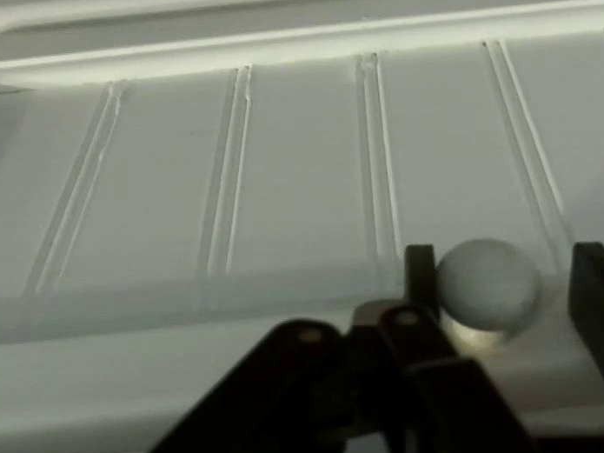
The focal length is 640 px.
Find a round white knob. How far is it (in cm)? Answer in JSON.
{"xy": [490, 289], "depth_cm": 16.2}
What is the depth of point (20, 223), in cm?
22.7
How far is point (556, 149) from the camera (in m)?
0.23
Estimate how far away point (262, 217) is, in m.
0.22
